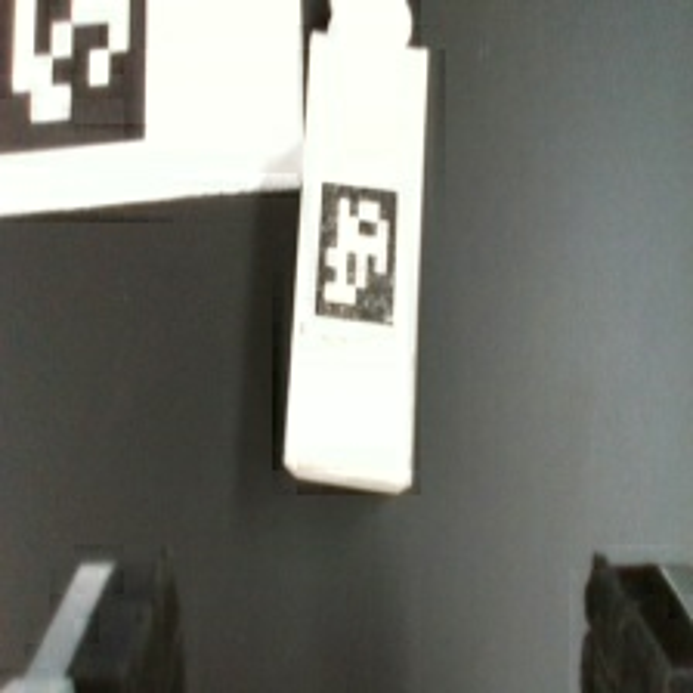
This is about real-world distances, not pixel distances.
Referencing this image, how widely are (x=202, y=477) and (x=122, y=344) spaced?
3.3 cm

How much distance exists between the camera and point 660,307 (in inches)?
5.89

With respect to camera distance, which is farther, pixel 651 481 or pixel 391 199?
pixel 651 481

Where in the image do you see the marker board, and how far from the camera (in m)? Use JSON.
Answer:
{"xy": [78, 94], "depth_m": 0.154}

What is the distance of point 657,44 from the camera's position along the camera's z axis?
160 mm

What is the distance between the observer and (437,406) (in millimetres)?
145

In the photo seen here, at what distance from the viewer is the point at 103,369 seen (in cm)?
14.5

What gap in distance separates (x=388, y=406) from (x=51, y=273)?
0.106 metres

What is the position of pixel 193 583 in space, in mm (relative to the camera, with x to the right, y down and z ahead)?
(-44, 38, 138)

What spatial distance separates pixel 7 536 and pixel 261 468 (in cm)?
7.2

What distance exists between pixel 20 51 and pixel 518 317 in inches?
6.44

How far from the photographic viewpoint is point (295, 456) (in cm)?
11.3

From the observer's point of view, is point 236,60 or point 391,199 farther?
point 236,60

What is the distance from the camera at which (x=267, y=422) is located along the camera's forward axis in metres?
0.144

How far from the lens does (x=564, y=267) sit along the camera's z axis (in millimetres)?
151

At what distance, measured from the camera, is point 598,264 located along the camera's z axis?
0.151 meters

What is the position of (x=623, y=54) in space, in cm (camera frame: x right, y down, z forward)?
(8.8, -5.2, 15.9)
